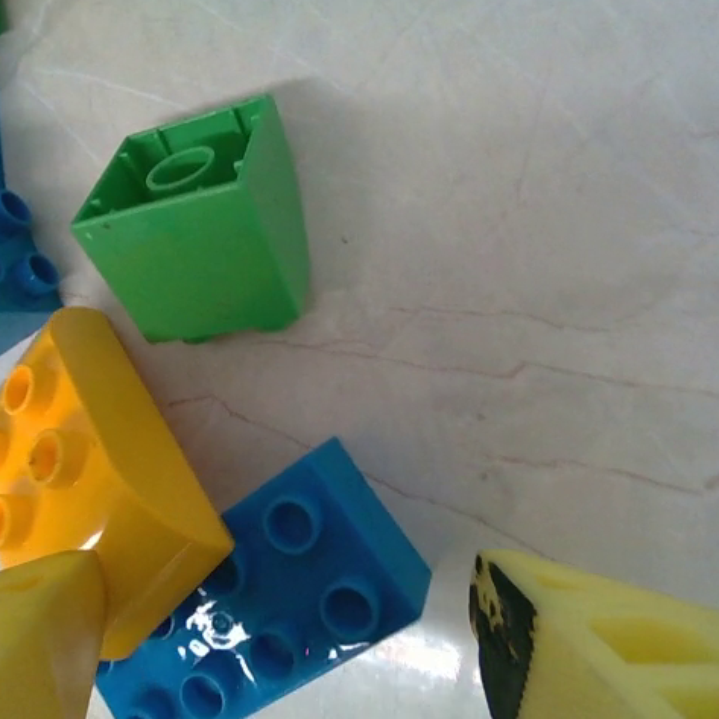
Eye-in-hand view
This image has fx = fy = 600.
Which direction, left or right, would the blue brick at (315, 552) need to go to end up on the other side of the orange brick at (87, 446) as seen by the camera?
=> left
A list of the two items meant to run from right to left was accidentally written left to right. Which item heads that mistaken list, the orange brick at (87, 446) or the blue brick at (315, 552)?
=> the orange brick
